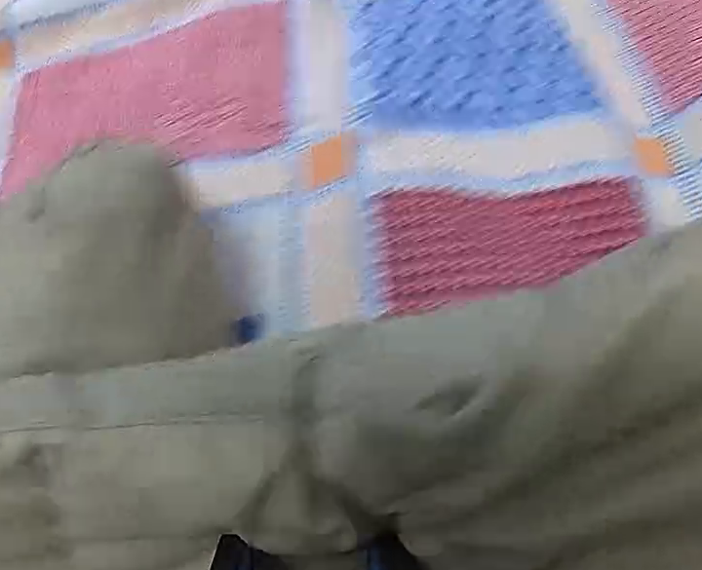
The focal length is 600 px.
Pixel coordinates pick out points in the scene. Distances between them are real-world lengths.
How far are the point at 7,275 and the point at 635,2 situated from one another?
0.898 feet

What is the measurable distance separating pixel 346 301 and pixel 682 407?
10.8cm

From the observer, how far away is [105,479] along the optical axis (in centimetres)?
10.3

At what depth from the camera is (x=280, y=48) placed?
24.8 centimetres

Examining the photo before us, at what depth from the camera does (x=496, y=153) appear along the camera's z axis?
208 mm

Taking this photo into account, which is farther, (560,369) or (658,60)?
(658,60)

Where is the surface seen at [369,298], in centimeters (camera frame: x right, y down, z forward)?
(0.6, 0.4, 18.5)

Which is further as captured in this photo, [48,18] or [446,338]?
[48,18]

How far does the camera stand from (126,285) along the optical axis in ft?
0.410

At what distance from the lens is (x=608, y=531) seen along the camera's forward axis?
0.101 meters

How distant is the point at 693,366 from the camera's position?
9.9 centimetres

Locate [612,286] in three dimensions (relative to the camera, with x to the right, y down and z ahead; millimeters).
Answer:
(50, -1, 107)

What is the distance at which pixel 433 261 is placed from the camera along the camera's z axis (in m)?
0.189

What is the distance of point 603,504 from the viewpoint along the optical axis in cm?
10.2

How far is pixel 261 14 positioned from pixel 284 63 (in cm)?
4.1

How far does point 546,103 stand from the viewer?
0.712 ft

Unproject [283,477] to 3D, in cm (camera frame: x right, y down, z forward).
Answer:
(-1.2, 3.4, 10.1)

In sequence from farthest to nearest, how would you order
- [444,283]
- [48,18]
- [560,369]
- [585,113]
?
[48,18]
[585,113]
[444,283]
[560,369]

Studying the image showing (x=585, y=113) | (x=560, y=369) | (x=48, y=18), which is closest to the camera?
(x=560, y=369)

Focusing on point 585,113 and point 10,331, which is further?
point 585,113

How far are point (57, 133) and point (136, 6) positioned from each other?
8.2 cm

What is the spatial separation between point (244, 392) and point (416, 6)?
0.213 m

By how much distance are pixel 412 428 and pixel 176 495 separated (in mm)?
45
